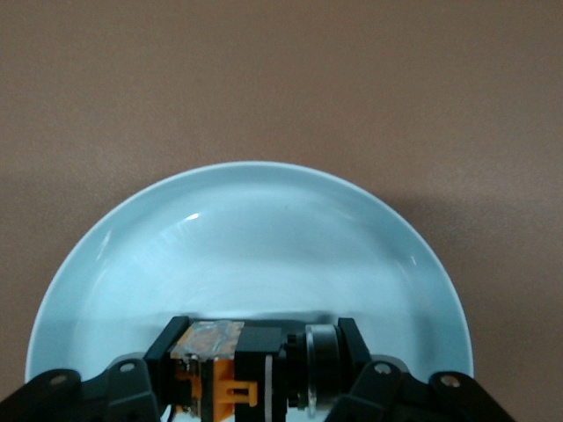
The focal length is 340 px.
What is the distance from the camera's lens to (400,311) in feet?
0.498

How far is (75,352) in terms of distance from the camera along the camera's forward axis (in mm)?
144

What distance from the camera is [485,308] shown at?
165mm

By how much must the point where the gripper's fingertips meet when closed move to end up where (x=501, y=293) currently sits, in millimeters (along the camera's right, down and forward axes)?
(116, -24, 1)

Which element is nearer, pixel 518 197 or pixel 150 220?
pixel 150 220

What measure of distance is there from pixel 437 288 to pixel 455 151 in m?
0.066

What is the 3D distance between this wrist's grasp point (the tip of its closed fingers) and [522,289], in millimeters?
129

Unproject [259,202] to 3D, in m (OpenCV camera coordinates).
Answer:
(-0.011, -0.005, 0.146)

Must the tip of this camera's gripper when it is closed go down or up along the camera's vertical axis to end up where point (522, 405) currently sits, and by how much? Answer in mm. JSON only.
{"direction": "down", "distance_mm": 32}

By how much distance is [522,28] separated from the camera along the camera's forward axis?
16.2 cm

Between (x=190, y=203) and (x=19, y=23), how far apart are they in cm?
11.1

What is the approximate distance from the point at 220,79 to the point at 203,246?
0.076m

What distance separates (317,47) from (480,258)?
0.127 meters

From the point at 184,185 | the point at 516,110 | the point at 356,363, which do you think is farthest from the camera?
the point at 516,110

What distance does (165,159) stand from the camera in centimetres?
15.4

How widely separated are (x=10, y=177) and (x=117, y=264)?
64mm

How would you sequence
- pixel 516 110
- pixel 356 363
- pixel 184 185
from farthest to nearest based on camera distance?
1. pixel 516 110
2. pixel 184 185
3. pixel 356 363

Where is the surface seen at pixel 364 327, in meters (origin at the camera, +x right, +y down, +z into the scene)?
(0.036, 0.051, 0.153)

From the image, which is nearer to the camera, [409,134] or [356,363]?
[356,363]

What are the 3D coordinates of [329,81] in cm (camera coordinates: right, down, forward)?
(2.1, -6.2, 15.7)

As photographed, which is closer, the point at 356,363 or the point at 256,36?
the point at 356,363

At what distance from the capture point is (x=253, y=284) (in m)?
0.150

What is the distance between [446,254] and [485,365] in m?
0.059

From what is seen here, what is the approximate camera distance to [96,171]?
153 mm

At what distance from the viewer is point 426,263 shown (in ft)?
0.477

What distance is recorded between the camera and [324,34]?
15.7cm

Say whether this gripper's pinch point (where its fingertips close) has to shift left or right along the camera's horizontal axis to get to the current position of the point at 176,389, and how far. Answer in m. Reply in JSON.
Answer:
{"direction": "left", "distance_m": 0.029}
